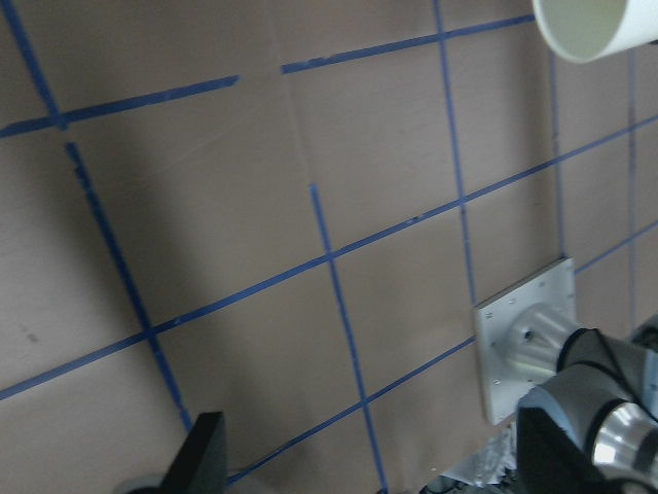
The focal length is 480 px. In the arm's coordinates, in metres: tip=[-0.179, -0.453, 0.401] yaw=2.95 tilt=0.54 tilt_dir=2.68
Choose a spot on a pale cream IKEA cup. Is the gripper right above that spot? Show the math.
Pale cream IKEA cup: pixel (583, 31)
Going straight down, the gripper lands at: (150, 223)
Offset right in the image ~ 0.218 m
Offset up in the image ~ 0.150 m
Image right, in the arm's axes = (cos(yaw), sin(yaw)) = (cos(2.95), sin(2.95)) = (-0.982, 0.190)
Image up, in the arm's axes = (-sin(yaw), cos(yaw)) = (-0.190, -0.982)
Move = offset right * image right + offset up * image up = 0.218 * (-0.982, 0.190) + 0.150 * (-0.190, -0.982) = (-0.243, -0.106) m
New position = tip + move = (-0.179, -0.453) + (-0.243, -0.106) = (-0.422, -0.559) m
Distance to move = sqrt((-0.243)**2 + (-0.106)**2) = 0.265 m
Lined up (within 0.02 m)? 0.265 >= 0.02, so no
